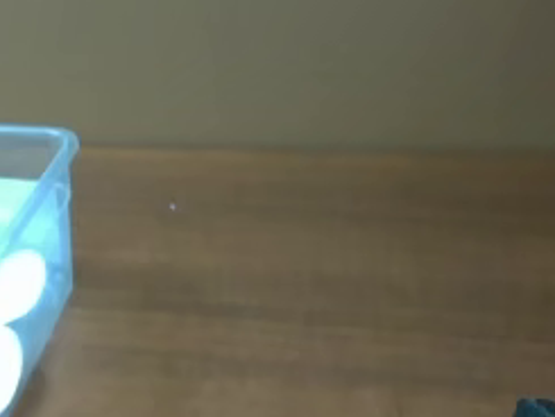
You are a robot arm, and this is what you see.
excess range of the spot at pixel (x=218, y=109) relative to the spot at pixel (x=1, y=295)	30.9 cm.
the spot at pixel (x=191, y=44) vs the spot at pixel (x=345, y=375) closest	The spot at pixel (x=345, y=375).
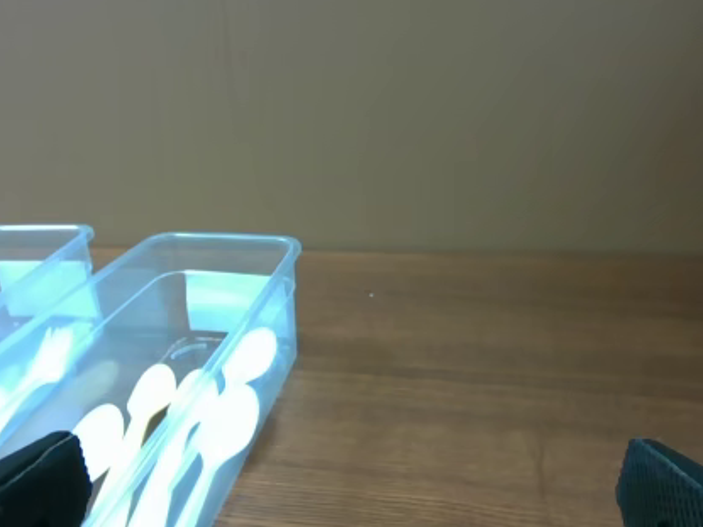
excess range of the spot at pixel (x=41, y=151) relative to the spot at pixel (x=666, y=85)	13.0 cm.
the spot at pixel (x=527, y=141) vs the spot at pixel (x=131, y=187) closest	The spot at pixel (x=527, y=141).
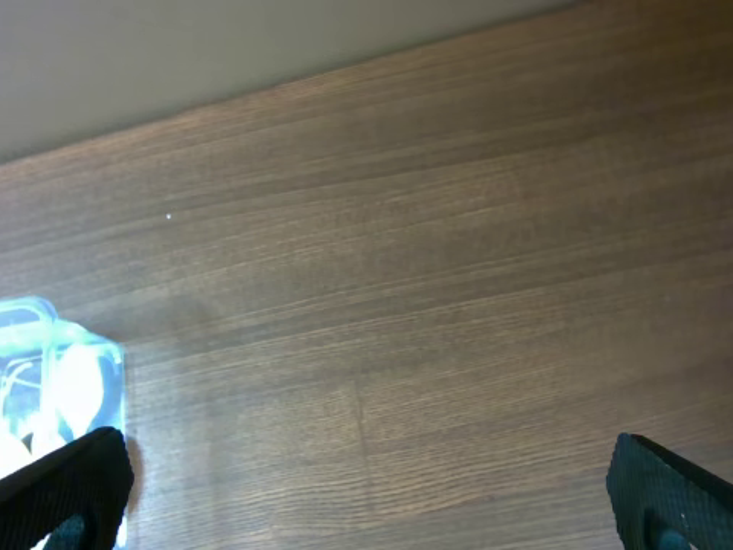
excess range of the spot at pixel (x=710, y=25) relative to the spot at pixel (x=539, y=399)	7.8 cm.
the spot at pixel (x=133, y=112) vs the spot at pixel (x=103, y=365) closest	The spot at pixel (x=103, y=365).
